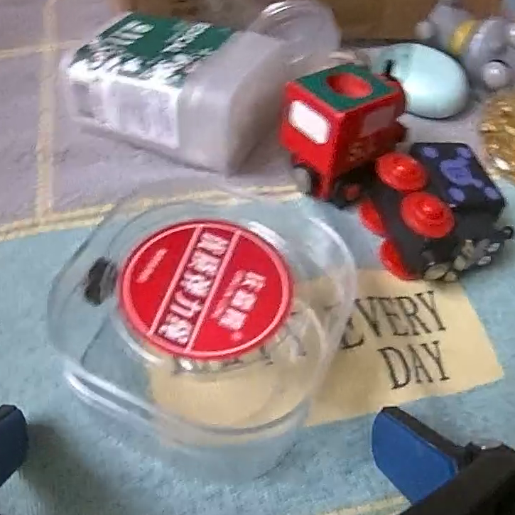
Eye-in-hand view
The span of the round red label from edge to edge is 44 mm.
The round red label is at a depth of 133 mm.
